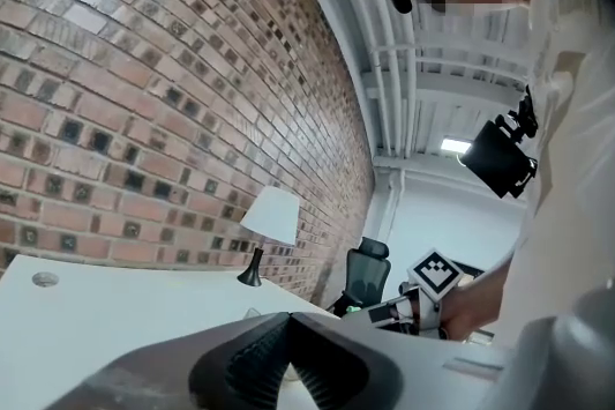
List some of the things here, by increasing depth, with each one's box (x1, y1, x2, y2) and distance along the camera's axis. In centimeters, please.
white table lamp: [238, 186, 300, 286]; 57.2 cm
black office chair: [329, 238, 391, 318]; 152.2 cm

